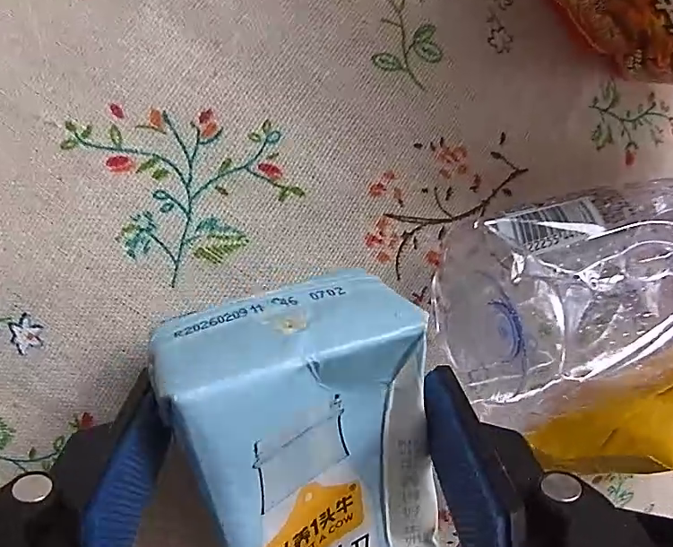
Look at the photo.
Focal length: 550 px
range to the point at <544, 187>:
173 millimeters
closer: the point at <30, 82> or the point at <668, 118>:
the point at <30, 82>
measured distance the point at <300, 497> to the point at <176, 329>:
42 millimeters
direct distance the point at <325, 30>–the point at <30, 82>:
79 millimeters
the point at <300, 497> observed depth:
102 millimeters
the point at <58, 297> / the point at <544, 187> distance:
149 millimeters
